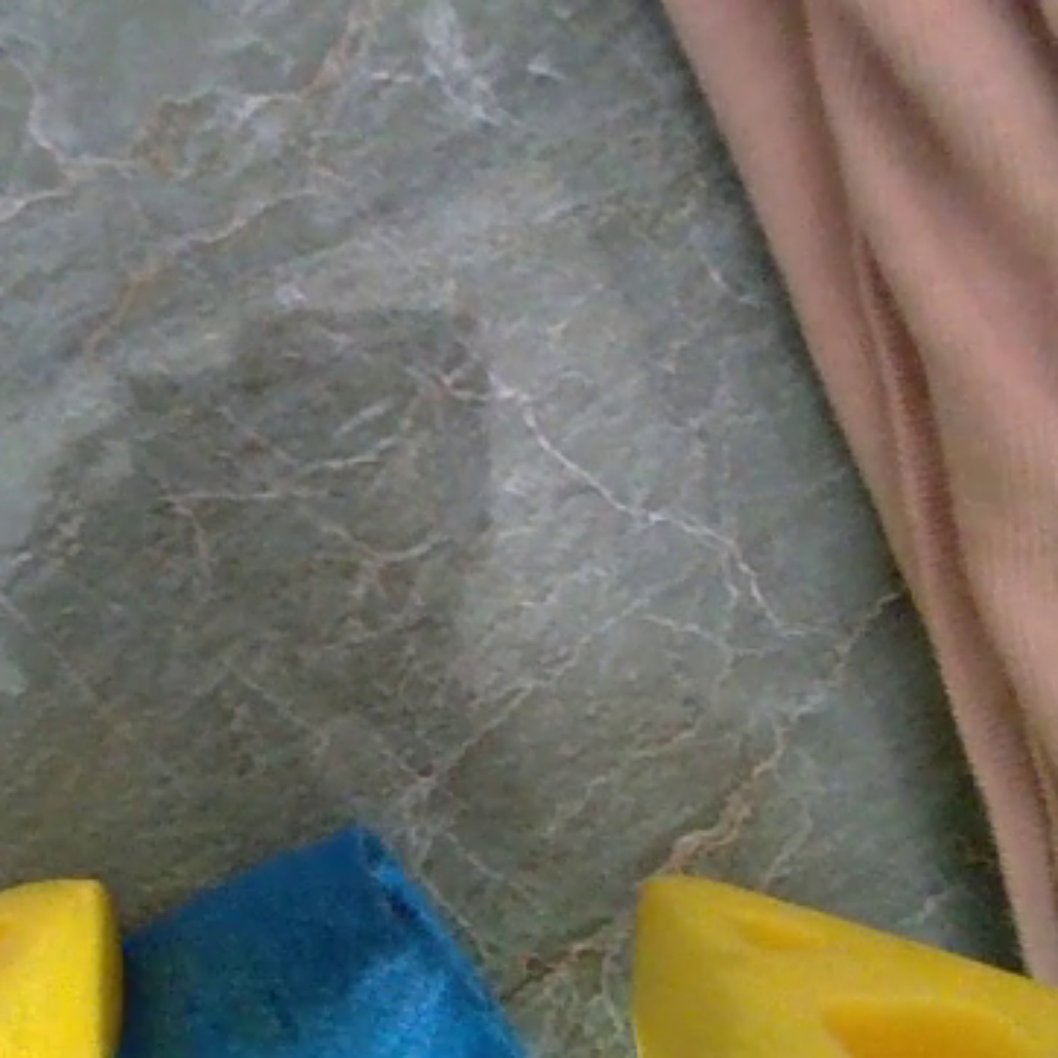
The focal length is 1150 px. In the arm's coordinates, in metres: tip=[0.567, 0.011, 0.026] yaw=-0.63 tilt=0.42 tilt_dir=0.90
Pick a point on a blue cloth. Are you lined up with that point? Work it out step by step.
Blue cloth: pixel (320, 1056)
Where the gripper would land: (373, 928)
Error right in the image ≈ -0.004 m
Error up in the image ≈ -0.009 m
Image right, in the arm's axes = (cos(yaw), sin(yaw)) = (cos(-0.63), sin(-0.63)) = (0.808, -0.589)
Image up, in the arm's axes = (-sin(yaw), cos(yaw)) = (0.589, 0.808)
Move = error right · image right + error up · image up = -0.004 · (0.808, -0.589) + (-0.009) · (0.589, 0.808) = (-0.009, -0.005) m
New position = tip + move = (0.567, 0.011) + (-0.009, -0.005) = (0.558, 0.006) m
Length of the move = √((-0.009)² + (-0.005)²) = 0.010 m
Lined up (within 0.02 m)? 0.010 < 0.02, so yes
